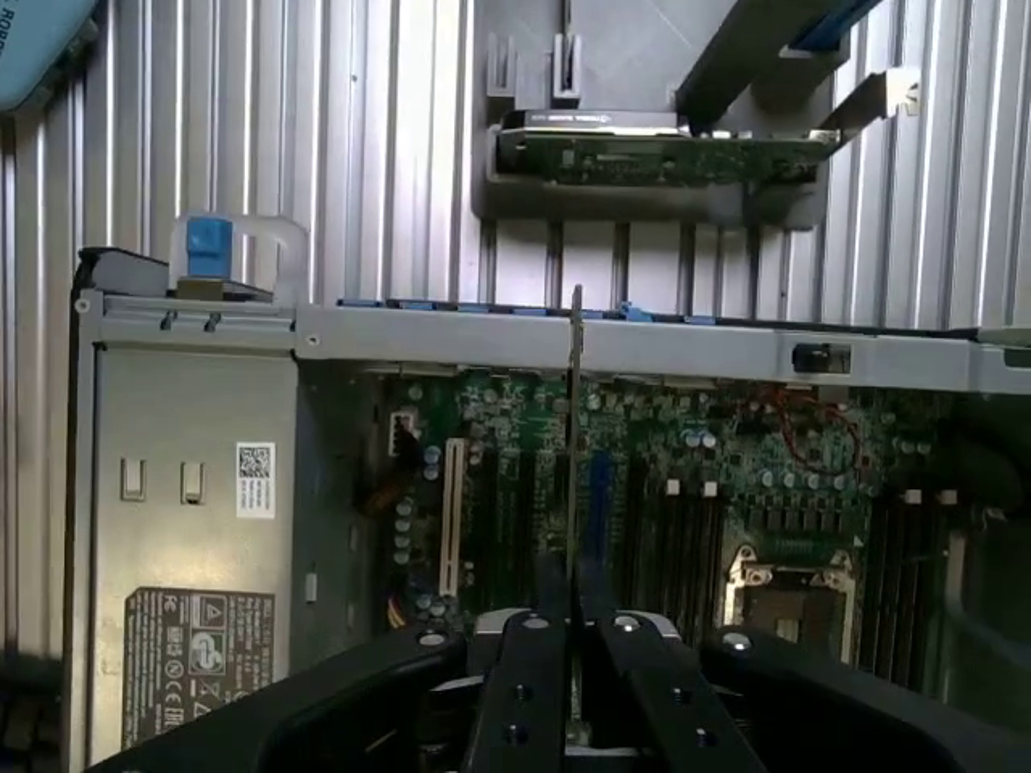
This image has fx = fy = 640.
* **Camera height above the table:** 377 millimeters
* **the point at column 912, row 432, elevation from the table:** 21 millimeters
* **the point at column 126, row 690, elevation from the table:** 166 millimeters
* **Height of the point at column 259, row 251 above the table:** 0 millimeters
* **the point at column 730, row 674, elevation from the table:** 282 millimeters
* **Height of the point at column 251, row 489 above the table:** 165 millimeters
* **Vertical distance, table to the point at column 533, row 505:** 19 millimeters
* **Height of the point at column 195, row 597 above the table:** 165 millimeters
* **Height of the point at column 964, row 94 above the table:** 0 millimeters
